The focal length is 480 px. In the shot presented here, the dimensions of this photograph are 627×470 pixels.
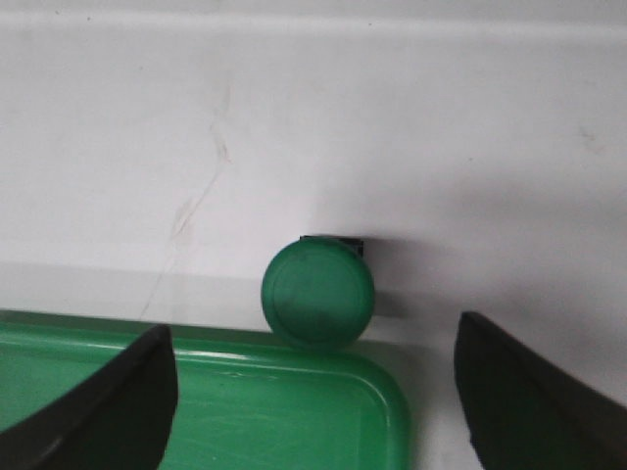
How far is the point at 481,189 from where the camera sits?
232mm

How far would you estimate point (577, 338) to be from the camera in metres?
0.225

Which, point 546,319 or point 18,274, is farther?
point 18,274

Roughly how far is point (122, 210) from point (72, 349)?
7.1 cm

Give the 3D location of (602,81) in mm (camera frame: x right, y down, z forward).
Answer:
(137, -67, 229)

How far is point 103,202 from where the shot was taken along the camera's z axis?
0.818ft

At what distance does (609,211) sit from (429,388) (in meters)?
0.118

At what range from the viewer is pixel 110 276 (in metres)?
0.245

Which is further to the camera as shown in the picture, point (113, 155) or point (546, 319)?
point (113, 155)

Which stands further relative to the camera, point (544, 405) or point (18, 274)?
point (18, 274)

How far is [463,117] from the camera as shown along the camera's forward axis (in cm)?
23.5

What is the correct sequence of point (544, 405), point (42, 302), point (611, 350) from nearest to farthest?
1. point (544, 405)
2. point (611, 350)
3. point (42, 302)

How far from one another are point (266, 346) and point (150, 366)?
0.388 feet

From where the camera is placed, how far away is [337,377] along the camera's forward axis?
209mm

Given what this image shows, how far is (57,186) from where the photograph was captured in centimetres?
25.2

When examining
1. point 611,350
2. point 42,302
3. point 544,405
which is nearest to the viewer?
point 544,405

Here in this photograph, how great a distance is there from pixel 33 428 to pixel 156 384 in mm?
29

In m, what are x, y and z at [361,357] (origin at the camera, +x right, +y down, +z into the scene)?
(0.022, 0.058, 0.209)

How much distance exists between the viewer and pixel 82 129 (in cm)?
25.3

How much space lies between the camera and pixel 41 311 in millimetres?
247

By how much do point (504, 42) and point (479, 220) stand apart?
0.087 meters

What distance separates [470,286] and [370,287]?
0.293ft

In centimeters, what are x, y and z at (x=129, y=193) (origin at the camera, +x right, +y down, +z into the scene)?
(-9.3, -1.6, 24.8)
